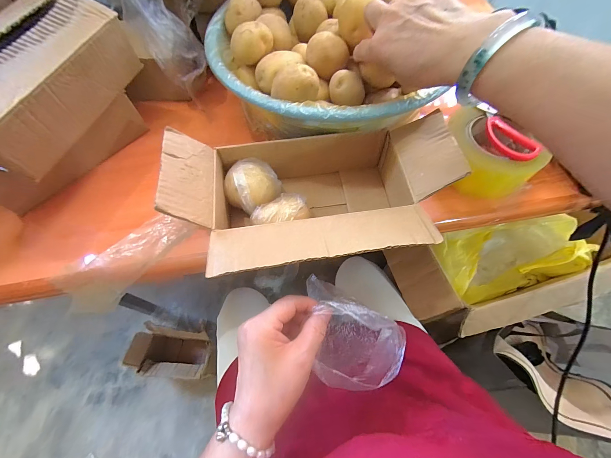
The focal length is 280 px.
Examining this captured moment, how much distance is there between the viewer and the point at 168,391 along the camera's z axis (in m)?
0.90

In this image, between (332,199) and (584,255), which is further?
(584,255)

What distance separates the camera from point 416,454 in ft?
0.65

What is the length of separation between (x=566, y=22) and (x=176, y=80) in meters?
1.76

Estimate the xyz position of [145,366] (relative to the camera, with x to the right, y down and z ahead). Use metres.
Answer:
(-0.467, 0.402, 0.811)

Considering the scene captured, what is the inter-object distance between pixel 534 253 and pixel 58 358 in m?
1.42

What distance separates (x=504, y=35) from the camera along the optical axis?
200 millimetres

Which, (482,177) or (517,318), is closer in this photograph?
(482,177)

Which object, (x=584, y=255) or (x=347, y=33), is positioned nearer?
(x=347, y=33)

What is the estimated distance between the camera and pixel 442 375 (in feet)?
1.23

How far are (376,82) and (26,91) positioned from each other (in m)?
0.37

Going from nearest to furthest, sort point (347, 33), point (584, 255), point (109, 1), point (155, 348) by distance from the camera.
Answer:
point (347, 33) < point (109, 1) < point (584, 255) < point (155, 348)

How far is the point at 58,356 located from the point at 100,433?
0.32 m

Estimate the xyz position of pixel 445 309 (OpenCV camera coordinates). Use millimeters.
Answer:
(236, 135, 467)

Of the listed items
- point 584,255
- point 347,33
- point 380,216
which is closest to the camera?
point 380,216

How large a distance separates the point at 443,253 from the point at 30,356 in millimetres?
1319

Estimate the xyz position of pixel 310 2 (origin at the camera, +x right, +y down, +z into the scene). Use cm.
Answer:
(0.7, -30.0, 36.9)

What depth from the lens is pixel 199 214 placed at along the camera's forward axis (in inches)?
10.58

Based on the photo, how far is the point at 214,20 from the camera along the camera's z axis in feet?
1.23

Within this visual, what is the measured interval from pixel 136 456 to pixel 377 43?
115.5cm

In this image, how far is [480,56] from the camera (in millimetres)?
208

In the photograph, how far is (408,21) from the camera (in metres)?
0.25

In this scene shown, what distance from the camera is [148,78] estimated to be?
1.398 ft
